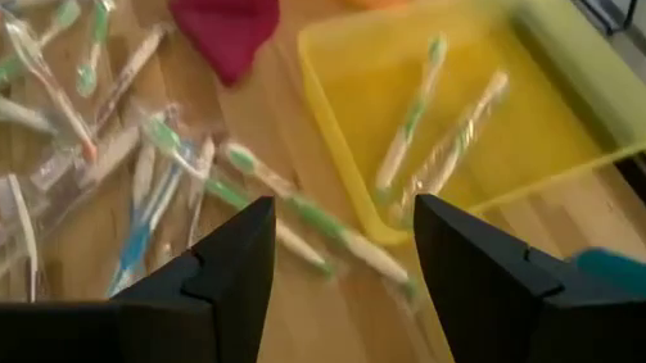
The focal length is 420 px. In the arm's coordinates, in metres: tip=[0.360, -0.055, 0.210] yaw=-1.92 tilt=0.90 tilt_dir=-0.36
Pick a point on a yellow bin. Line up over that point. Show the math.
Yellow bin: at (579, 117)
Where the gripper would land: (325, 318)
Error right in the picture ≈ 0.239 m
Error up in the picture ≈ 0.172 m
Picture right, in the arm's axes = (cos(yaw), sin(yaw)) = (cos(-1.92), sin(-1.92)) = (-0.342, -0.940)
Picture up, in the arm's axes = (-sin(yaw), cos(yaw)) = (0.940, -0.342)
Move = error right · picture right + error up · picture up = 0.239 · (-0.342, -0.940) + 0.172 · (0.940, -0.342) = (0.080, -0.283) m
Goal = tip + move = (0.360, -0.055) + (0.080, -0.283) = (0.440, -0.338) m
Length of the move = √(0.080² + (-0.283)²) = 0.294 m
Lined up already (within 0.02 m)? 0.294 ≥ 0.02, so no
